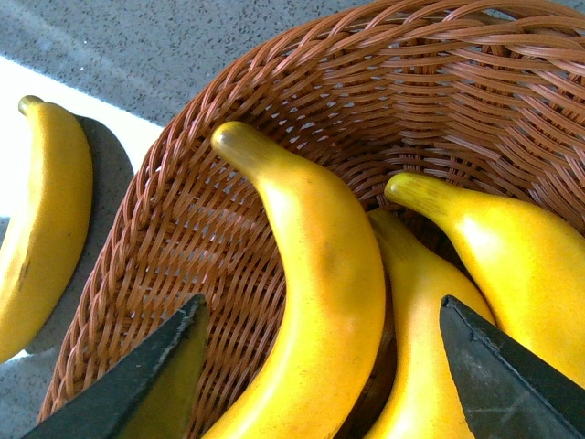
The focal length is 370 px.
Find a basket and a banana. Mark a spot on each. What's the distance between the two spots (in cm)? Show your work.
Basket: at (462, 91), depth ≈ 13.7 cm
Banana: at (43, 241), depth ≈ 22.1 cm
Offset across the image ≈ 22.5 cm
Depth offset = 22.1 − 13.7 = 8.4 cm
Straight-line distance = √(offset across the image² + depth offset²) = √(22.5² + 8.4²) = 24.0 cm
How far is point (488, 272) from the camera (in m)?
0.13
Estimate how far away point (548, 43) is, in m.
0.11
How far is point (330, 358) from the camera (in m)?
0.12
